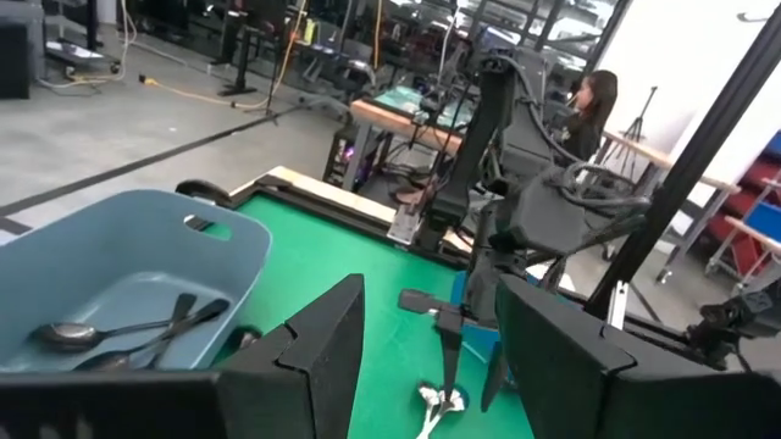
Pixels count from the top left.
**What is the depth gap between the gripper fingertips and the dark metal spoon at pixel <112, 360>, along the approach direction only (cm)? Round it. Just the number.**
21

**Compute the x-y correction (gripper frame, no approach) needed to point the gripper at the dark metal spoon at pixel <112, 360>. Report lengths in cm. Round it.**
28 to the left, 19 down

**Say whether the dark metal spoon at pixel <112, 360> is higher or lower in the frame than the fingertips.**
lower

